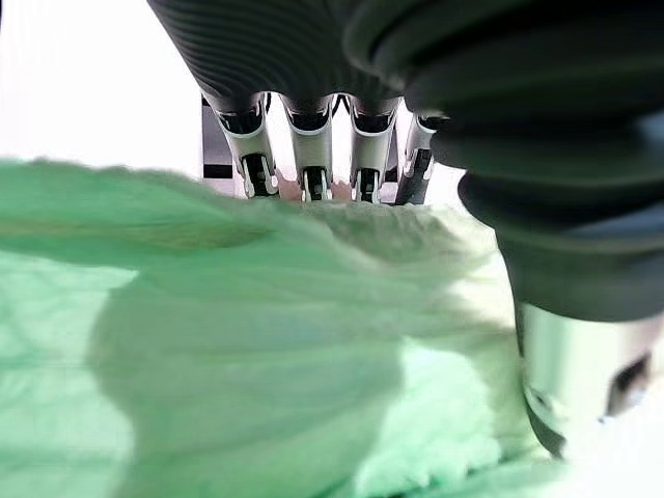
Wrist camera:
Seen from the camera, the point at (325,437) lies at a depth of 10 cm.
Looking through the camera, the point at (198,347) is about 10 cm away.
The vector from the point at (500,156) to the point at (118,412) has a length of 12 cm.
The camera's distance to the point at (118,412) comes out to 9 cm.
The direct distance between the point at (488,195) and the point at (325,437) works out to 8 cm.
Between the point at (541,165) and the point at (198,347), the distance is 10 cm.
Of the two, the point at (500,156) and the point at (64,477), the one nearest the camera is the point at (500,156).
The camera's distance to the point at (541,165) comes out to 5 cm.
